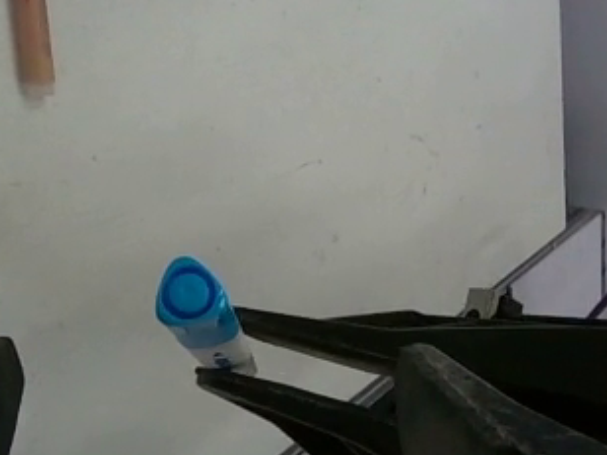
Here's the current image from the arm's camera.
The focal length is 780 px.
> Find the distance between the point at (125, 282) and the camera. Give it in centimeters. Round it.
I'd say 34 centimeters.
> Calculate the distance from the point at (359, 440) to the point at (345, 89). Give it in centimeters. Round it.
I get 30 centimeters.
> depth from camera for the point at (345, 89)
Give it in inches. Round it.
Roughly 18 inches.
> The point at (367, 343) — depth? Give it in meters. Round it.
The point at (367, 343) sits about 0.19 meters away.
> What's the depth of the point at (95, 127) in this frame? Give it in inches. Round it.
The camera is 13 inches from the point at (95, 127).
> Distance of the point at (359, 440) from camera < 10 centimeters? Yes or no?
No.
